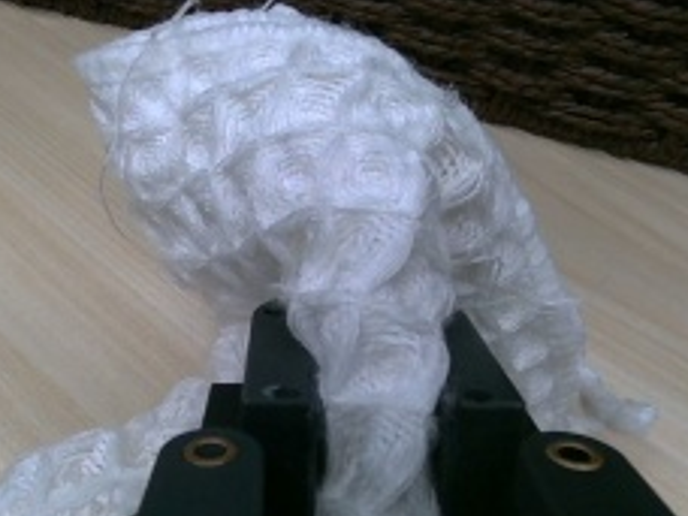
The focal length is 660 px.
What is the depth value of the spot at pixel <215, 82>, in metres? It's roughly 0.094m from the lens.
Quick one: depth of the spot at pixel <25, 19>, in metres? That's 0.242m.
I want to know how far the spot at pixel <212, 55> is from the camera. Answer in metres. Maybe 0.096m.
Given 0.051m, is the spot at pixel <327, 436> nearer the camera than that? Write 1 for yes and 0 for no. 0
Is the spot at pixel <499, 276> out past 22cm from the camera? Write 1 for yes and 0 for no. 0
